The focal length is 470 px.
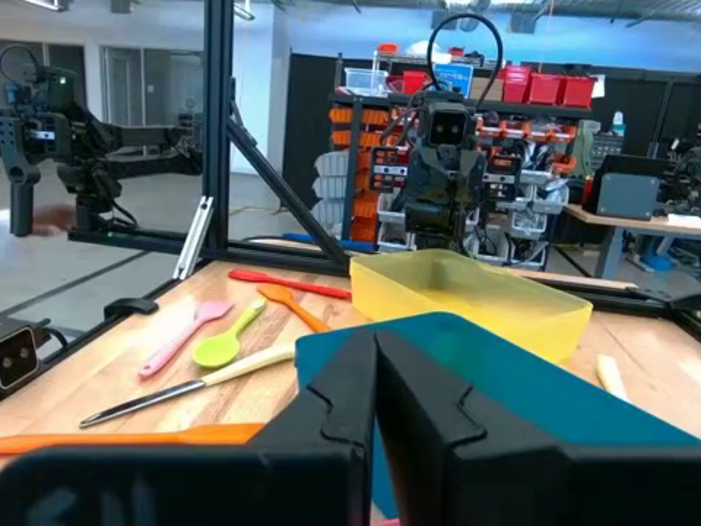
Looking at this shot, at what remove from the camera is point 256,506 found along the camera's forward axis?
3.5 centimetres

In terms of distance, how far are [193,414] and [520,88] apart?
214.0cm

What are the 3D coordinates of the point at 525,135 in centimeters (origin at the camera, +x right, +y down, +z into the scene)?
(77.3, -56.9, 213.8)

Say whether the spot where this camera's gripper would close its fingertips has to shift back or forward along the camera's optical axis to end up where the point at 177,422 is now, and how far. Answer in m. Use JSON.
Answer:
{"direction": "forward", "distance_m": 0.273}

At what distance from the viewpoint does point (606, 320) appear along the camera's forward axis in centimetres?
70.4

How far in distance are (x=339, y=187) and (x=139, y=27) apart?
2.813 meters

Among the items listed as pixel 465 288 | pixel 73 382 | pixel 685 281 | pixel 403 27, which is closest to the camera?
pixel 73 382

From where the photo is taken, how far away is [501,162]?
7.133 feet

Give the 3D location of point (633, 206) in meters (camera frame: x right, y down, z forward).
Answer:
(1.223, -0.244, 2.103)

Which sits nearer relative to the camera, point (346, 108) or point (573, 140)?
point (573, 140)

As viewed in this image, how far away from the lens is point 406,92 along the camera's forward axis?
2.508 m

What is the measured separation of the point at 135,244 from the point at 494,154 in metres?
1.778

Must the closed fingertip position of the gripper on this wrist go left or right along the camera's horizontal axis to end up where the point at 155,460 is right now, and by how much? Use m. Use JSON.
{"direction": "left", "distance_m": 0.019}

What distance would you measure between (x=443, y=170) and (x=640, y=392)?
0.323 m

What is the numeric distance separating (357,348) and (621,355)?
2.000ft

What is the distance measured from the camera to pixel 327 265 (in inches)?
30.69

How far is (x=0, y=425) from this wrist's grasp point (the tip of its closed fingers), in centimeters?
38.8

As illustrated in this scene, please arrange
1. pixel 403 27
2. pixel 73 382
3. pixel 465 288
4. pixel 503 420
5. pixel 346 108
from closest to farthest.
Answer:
pixel 503 420, pixel 73 382, pixel 465 288, pixel 346 108, pixel 403 27

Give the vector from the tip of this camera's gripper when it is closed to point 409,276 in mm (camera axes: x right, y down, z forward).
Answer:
(83, 2, 610)

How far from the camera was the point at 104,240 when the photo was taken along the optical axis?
81.8 centimetres

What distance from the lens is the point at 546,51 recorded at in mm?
4255

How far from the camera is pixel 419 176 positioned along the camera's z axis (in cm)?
57.9

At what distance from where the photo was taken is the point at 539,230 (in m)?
2.206

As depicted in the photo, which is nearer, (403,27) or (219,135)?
(219,135)

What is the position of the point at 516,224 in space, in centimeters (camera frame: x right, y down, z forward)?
(76.1, -17.9, 221.9)

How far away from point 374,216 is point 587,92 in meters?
1.203
